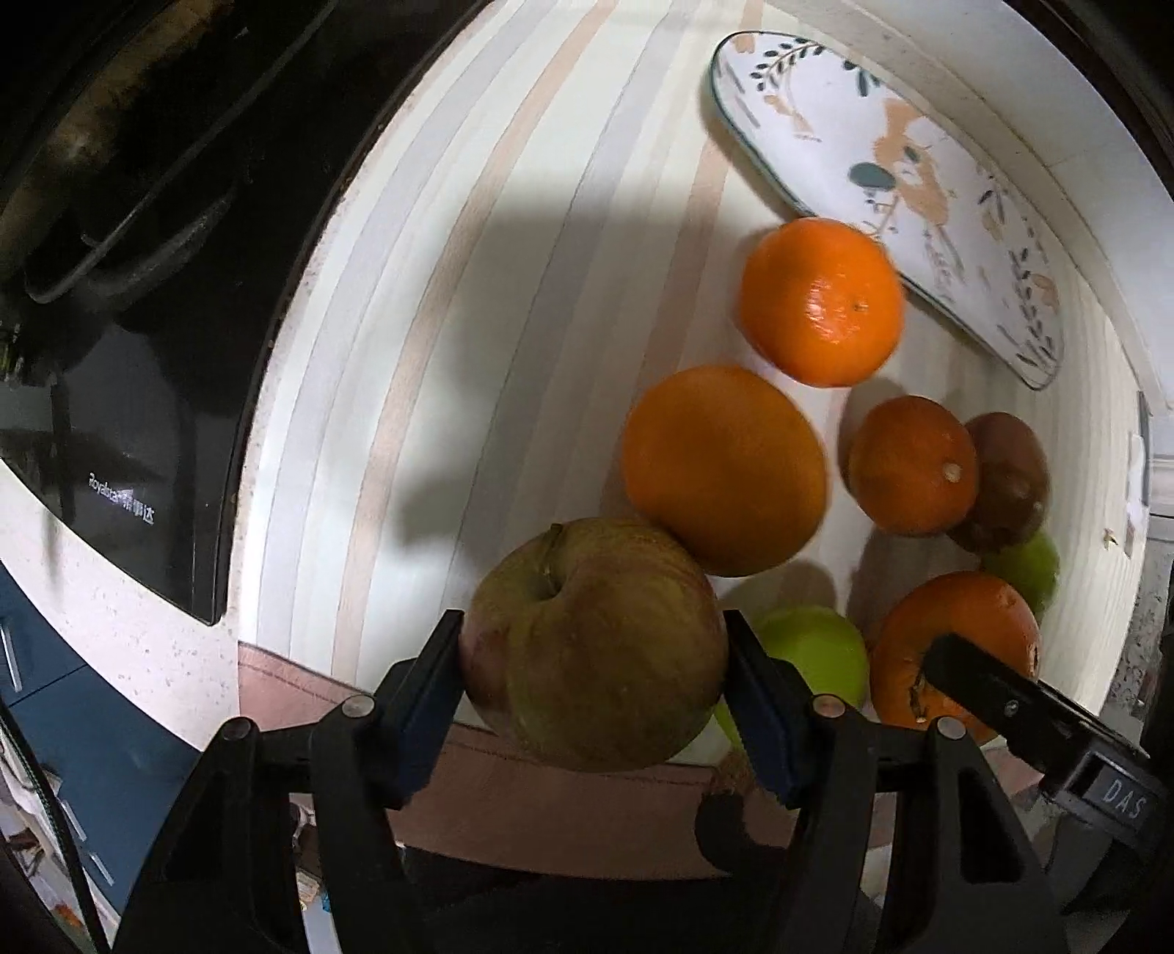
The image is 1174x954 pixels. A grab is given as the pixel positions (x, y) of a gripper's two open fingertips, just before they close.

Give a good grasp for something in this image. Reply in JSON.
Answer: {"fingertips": [[753, 214], [863, 409]]}

